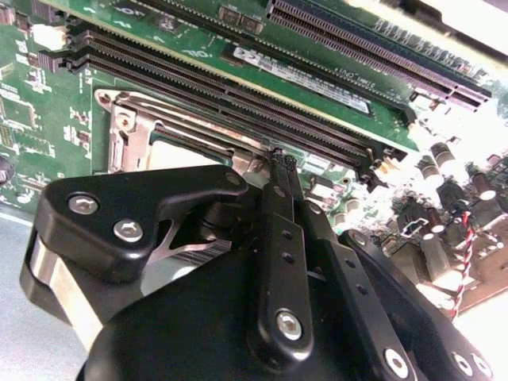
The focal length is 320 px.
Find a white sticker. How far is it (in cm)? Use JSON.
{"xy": [267, 63], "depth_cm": 11.2}
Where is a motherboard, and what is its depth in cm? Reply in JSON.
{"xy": [385, 99], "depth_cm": 12.8}
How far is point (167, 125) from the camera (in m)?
0.148
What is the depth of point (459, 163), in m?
0.148
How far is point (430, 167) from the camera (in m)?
0.150
